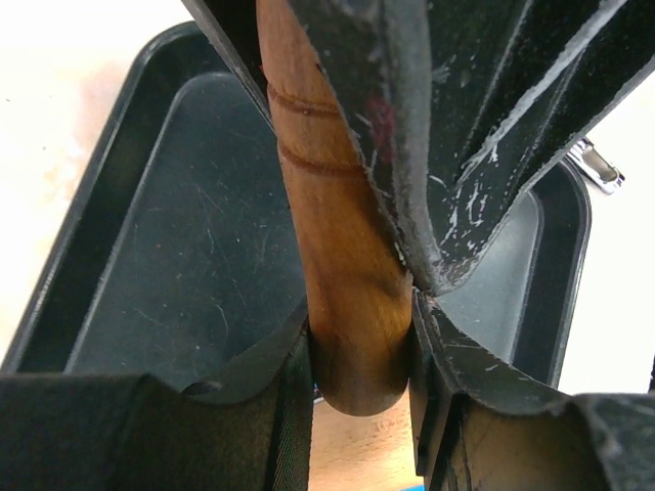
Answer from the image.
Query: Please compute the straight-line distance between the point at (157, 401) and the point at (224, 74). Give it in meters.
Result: approximately 0.229 meters
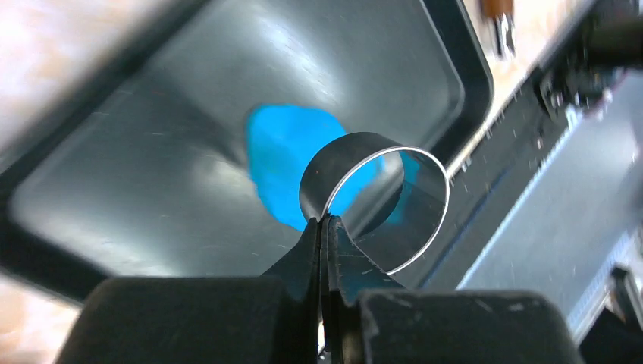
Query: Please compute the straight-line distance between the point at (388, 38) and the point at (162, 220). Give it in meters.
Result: approximately 0.222 meters
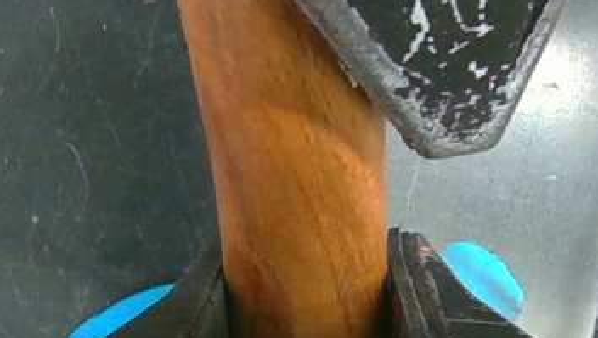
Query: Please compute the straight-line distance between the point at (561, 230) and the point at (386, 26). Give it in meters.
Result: approximately 0.153 meters
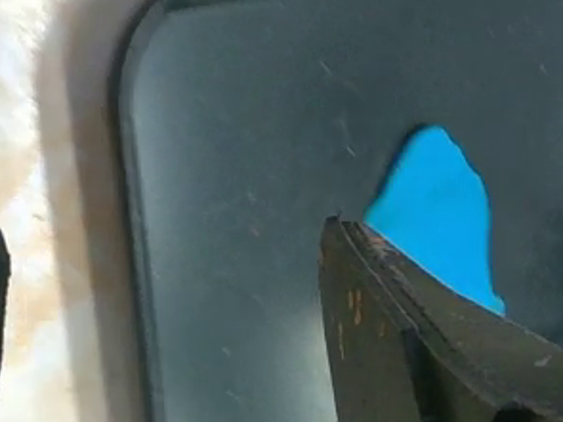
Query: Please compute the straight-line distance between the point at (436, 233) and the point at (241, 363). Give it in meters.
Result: approximately 0.110 meters
